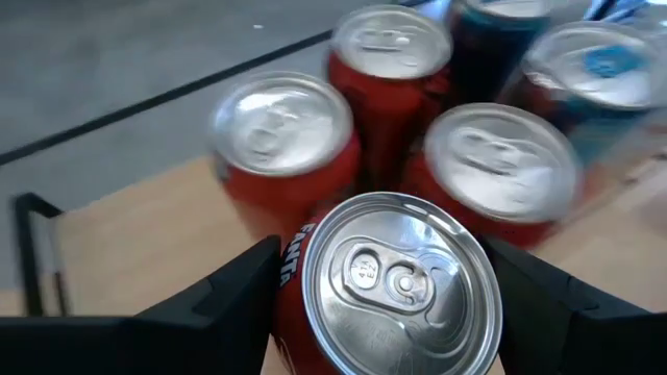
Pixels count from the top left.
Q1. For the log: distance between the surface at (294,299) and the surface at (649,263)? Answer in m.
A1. 0.483 meters

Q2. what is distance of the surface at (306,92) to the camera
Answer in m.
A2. 0.145 meters

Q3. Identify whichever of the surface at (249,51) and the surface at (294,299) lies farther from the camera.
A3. The surface at (249,51)

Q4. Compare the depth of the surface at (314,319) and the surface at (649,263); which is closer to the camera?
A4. The surface at (314,319)

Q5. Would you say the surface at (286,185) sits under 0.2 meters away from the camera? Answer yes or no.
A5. Yes

